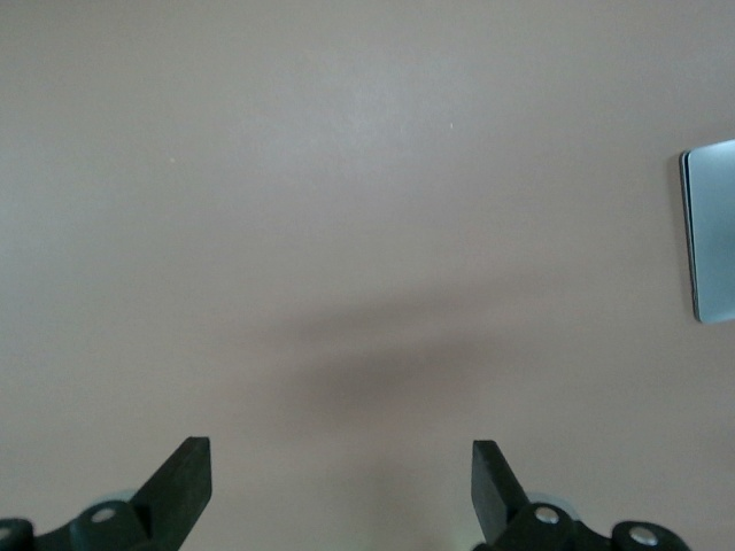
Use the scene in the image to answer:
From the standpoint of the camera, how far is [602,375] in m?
0.56

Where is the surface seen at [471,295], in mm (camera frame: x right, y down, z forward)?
(122, 18, 543)

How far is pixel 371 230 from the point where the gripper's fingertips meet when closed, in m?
0.39

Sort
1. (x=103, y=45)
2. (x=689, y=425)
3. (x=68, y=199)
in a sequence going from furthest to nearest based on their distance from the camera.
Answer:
(x=689, y=425) → (x=68, y=199) → (x=103, y=45)

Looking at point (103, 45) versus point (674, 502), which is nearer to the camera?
point (103, 45)

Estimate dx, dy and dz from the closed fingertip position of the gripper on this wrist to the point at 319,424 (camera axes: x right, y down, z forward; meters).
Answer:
(-0.056, 0.124, 0.413)

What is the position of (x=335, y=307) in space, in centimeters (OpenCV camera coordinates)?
(-4.3, 3.2, 54.9)

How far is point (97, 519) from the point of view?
0.10 metres

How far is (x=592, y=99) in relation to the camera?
49.9 centimetres

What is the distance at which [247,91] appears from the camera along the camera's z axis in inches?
19.91

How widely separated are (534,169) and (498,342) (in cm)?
21.2

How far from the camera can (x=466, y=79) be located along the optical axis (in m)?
0.50

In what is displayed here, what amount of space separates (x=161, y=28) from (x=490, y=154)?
0.40 m

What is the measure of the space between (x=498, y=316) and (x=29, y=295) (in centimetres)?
58.8

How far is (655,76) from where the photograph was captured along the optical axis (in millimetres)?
493

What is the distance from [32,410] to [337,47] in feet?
1.98

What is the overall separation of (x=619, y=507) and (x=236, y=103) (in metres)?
0.71

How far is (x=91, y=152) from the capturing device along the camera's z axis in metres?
0.52

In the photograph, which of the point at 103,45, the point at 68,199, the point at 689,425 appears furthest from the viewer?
the point at 689,425

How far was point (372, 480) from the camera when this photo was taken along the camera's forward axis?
59.1cm

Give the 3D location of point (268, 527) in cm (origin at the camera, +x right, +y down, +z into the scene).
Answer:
(-14.1, 33.9, 60.7)

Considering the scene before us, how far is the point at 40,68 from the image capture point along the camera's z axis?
505 millimetres

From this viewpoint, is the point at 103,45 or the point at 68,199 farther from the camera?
the point at 68,199

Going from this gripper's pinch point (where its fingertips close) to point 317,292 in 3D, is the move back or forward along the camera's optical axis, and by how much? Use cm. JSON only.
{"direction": "forward", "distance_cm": 38.2}

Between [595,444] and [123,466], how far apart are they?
627 mm

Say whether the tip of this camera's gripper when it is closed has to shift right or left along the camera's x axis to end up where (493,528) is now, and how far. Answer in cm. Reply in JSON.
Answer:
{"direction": "right", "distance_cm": 4.4}

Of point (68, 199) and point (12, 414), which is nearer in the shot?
point (68, 199)
